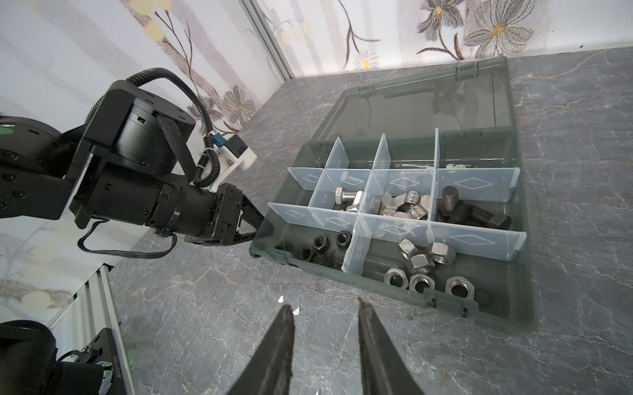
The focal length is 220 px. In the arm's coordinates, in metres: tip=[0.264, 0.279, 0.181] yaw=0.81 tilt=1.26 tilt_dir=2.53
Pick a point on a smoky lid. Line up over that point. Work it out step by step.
Smoky lid: at (428, 106)
Going straight down, the gripper lands at: (401, 368)
Gap right in the image ≈ 0.131 m
Gap up in the image ≈ 0.338 m
Image right, in the arm's axes = (cos(yaw), sin(yaw)) = (cos(0.81), sin(0.81)) = (0.689, 0.724)
Image up, in the arm's axes = (-sin(yaw), cos(yaw)) = (-0.724, 0.689)
Move = gap right × image right + gap up × image up = 0.131 × (0.689, 0.724) + 0.338 × (-0.724, 0.689) = (-0.154, 0.328) m
Target = tip + move = (0.264, 0.279) + (-0.154, 0.328) = (0.110, 0.607) m
Distance to move = √((-0.154)² + 0.328²) = 0.362 m
Lined up before moving (within 0.02 m)? 0.362 ≥ 0.02, so no
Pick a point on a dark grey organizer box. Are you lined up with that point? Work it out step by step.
Dark grey organizer box: at (524, 308)
Going straight down, the gripper lands at: (401, 368)
Gap right in the image ≈ 0.110 m
Gap up in the image ≈ 0.029 m
Image right, in the arm's axes = (cos(yaw), sin(yaw)) = (cos(0.81), sin(0.81)) = (0.689, 0.724)
Image up, in the arm's axes = (-sin(yaw), cos(yaw)) = (-0.724, 0.689)
Move = gap right × image right + gap up × image up = 0.110 × (0.689, 0.724) + 0.029 × (-0.724, 0.689) = (0.055, 0.100) m
Target = tip + move = (0.264, 0.279) + (0.055, 0.100) = (0.319, 0.379) m
Distance to move = √(0.055² + 0.100²) = 0.114 m
Lined up (within 0.02 m)? 0.114 ≥ 0.02, so no
